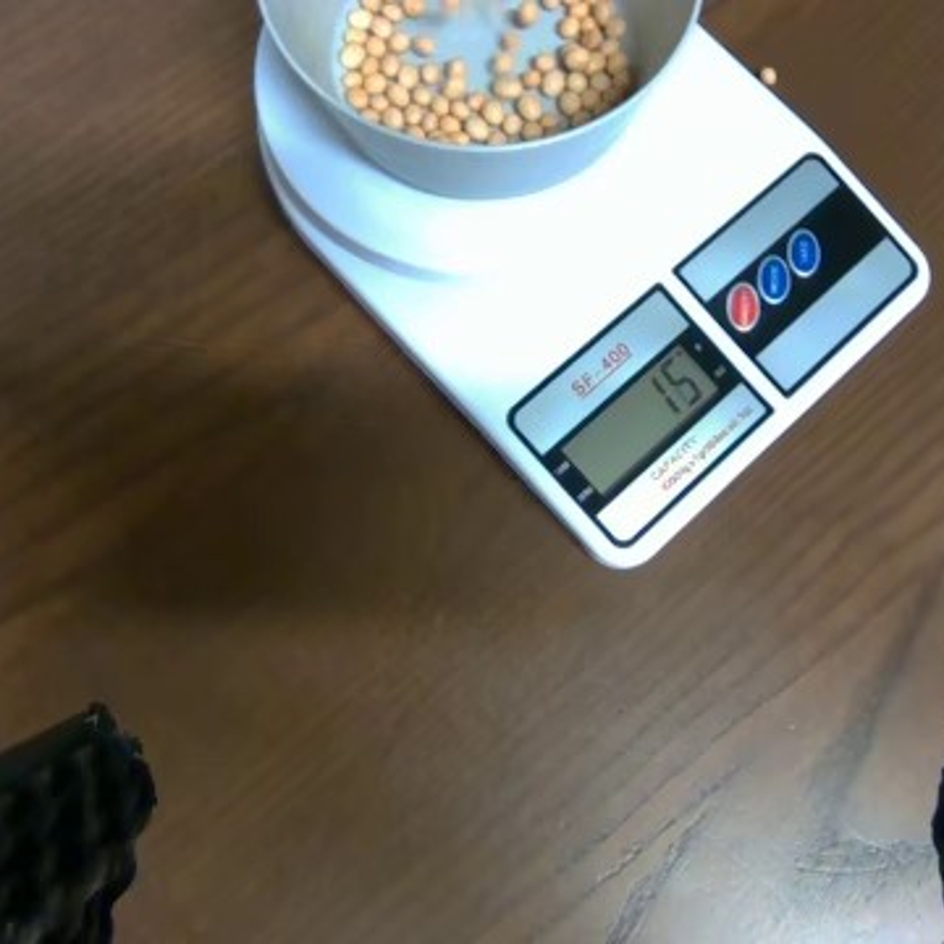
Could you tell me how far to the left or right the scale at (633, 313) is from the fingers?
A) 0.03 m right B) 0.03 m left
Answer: A
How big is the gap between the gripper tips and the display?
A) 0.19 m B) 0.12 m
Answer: A
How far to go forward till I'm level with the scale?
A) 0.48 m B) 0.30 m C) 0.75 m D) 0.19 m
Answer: D
